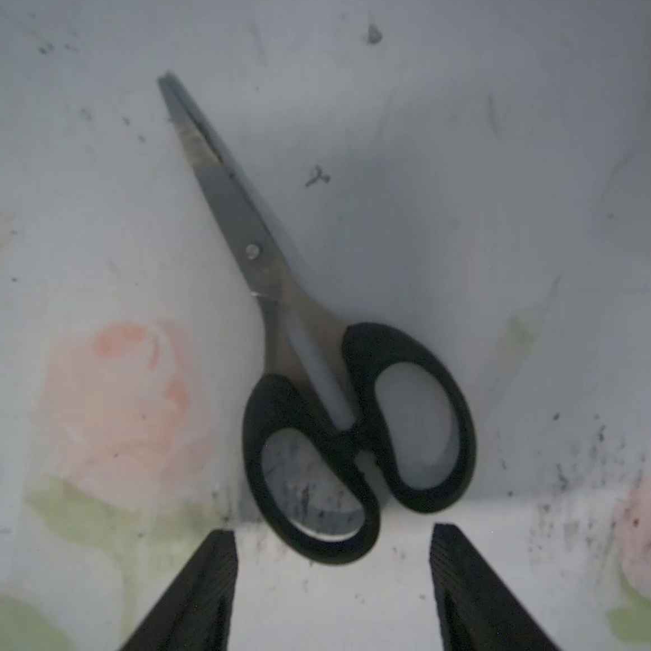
To point right at the long black scissors at (364,348), I need to shift 1 cm right and 4 cm up.
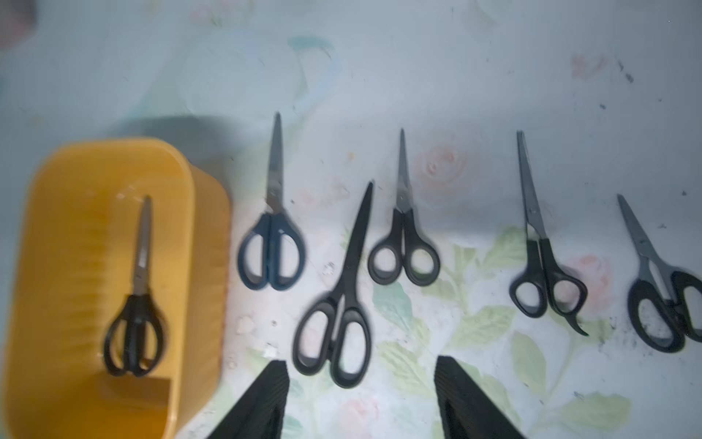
To point right at the long black scissors at (347,380), I need to shift 1 cm left and 13 cm down.
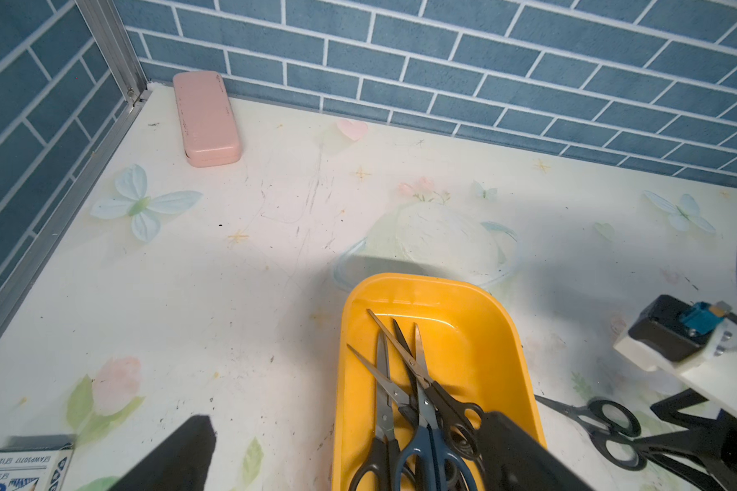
To point right at the long black scissors at (606,430), I need to shift 27 cm right and 20 cm down.
